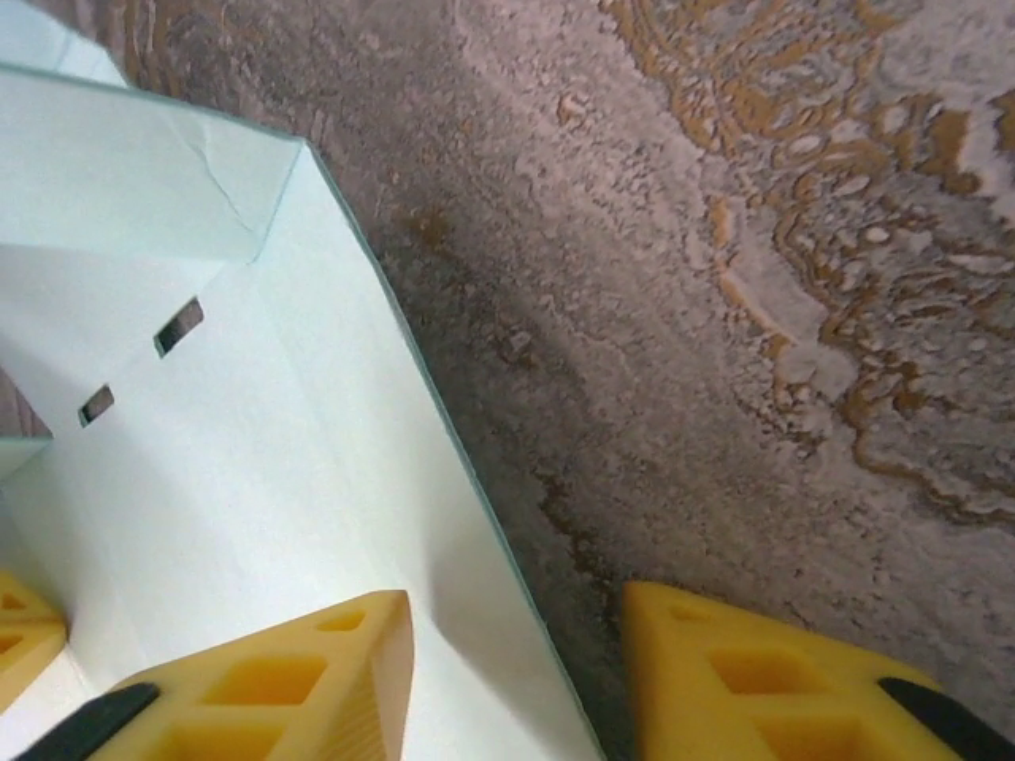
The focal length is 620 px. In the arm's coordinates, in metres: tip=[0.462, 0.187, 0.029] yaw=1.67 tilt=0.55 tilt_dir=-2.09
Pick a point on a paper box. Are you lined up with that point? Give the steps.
Paper box: at (256, 468)
Going straight down, the gripper lands at: (541, 589)
Gap right in the image ≈ -0.061 m
Gap up in the image ≈ 0.014 m
Image right, in the arm's axes = (cos(yaw), sin(yaw)) = (cos(1.67), sin(1.67)) = (-0.099, 0.995)
Image up, in the arm's axes = (-sin(yaw), cos(yaw)) = (-0.995, -0.099)
Move = gap right * image right + gap up * image up = -0.061 * (-0.099, 0.995) + 0.014 * (-0.995, -0.099) = (-0.008, -0.062) m
Goal = tip + move = (0.462, 0.187) + (-0.008, -0.062) = (0.454, 0.125) m
Length of the move = sqrt((-0.008)^2 + (-0.062)^2) = 0.063 m
Lined up (within 0.02 m)? 0.063 >= 0.02, so no
